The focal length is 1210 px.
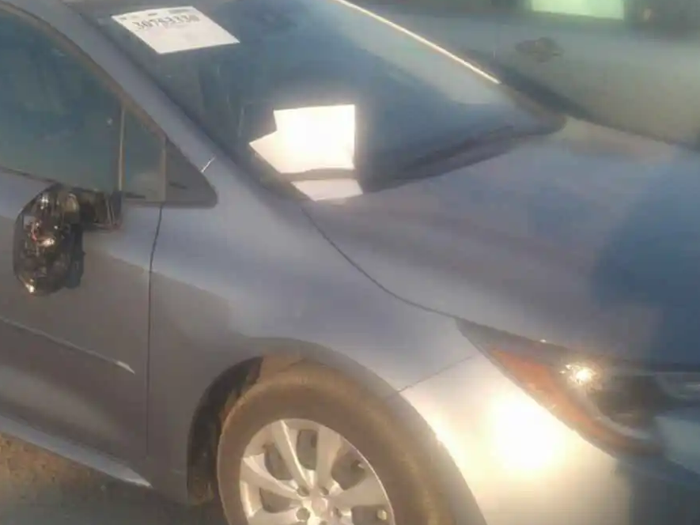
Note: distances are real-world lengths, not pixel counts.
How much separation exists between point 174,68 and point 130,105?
0.66 feet

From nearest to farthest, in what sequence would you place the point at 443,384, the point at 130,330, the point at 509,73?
the point at 443,384
the point at 130,330
the point at 509,73

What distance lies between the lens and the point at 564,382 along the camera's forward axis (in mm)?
2749

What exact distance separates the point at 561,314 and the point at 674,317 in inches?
10.8

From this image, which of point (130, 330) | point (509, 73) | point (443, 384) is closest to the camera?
point (443, 384)

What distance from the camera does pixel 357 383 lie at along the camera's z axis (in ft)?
9.57

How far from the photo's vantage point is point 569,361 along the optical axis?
277cm

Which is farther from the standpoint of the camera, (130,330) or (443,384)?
(130,330)

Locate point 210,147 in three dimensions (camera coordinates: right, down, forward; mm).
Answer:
(-379, -311, 3298)

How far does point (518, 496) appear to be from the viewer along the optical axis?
2.72 meters

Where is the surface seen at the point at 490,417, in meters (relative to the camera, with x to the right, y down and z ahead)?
(0.32, 0.35, 2.74)

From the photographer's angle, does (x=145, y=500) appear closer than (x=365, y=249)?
No

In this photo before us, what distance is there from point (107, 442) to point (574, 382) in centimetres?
140

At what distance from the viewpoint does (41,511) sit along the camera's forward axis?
3.69 m

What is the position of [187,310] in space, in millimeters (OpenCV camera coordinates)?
(-427, 126, 3165)

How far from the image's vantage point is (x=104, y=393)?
3384mm

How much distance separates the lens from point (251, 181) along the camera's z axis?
3234mm

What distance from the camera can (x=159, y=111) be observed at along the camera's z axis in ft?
11.0

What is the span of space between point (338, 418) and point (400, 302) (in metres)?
0.32

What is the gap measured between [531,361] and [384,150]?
1054mm

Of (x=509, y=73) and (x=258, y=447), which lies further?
(x=509, y=73)

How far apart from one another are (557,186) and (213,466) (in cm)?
126

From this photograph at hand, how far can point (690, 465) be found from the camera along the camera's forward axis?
8.93 ft
